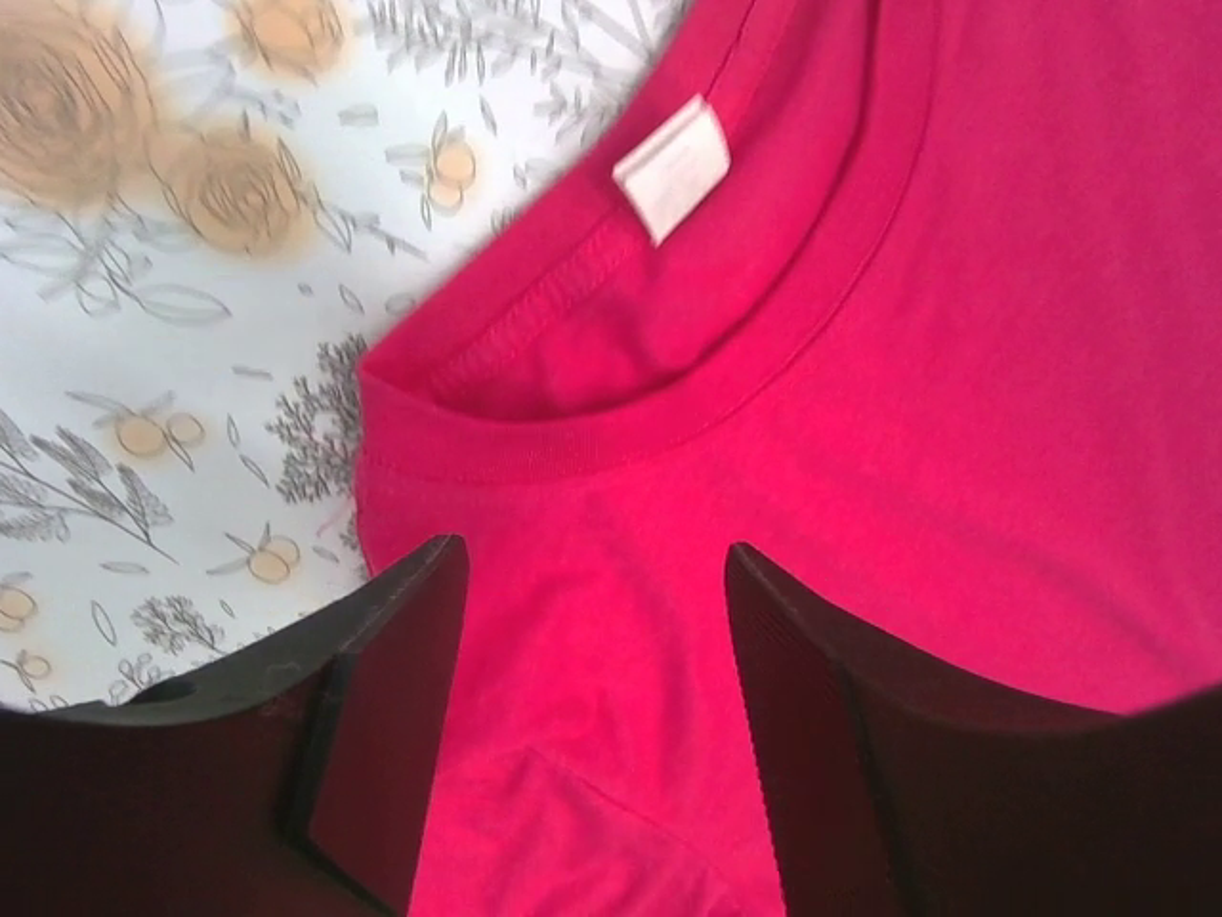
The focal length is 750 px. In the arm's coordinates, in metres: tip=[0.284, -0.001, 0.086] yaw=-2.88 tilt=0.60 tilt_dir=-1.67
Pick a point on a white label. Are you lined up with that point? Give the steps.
White label: at (680, 161)
Where the gripper would land if lowered vertically: (534, 453)
Gap right in the picture ≈ 0.037 m
Gap up in the picture ≈ 0.077 m
Picture right, in the arm's axes = (cos(yaw), sin(yaw)) = (cos(-2.88), sin(-2.88)) = (-0.966, -0.259)
Picture up, in the arm's axes = (-sin(yaw), cos(yaw)) = (0.259, -0.966)
Move = gap right × picture right + gap up × picture up = 0.037 × (-0.966, -0.259) + 0.077 × (0.259, -0.966) = (-0.016, -0.084) m
New position = tip + move = (0.284, -0.001) + (-0.016, -0.084) = (0.268, -0.085) m
Distance to move = √((-0.016)² + (-0.084)²) = 0.086 m
Lined up (within 0.02 m)? 0.086 ≥ 0.02, so no
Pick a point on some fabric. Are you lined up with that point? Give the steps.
Fabric: at (913, 363)
Where the gripper would land if lowered vertically: (534, 453)
Gap right in the picture ≈ 0.116 m
Gap up in the picture ≈ 0.022 m
Picture right, in the arm's axes = (cos(yaw), sin(yaw)) = (cos(-2.88), sin(-2.88)) = (-0.966, -0.259)
Picture up, in the arm's axes = (-sin(yaw), cos(yaw)) = (0.259, -0.966)
Move = gap right × picture right + gap up × picture up = 0.116 × (-0.966, -0.259) + 0.022 × (0.259, -0.966) = (-0.106, -0.051) m
New position = tip + move = (0.284, -0.001) + (-0.106, -0.051) = (0.178, -0.052) m
Distance to move = √((-0.106)² + (-0.051)²) = 0.118 m
Lined up (within 0.02 m)? 0.118 ≥ 0.02, so no
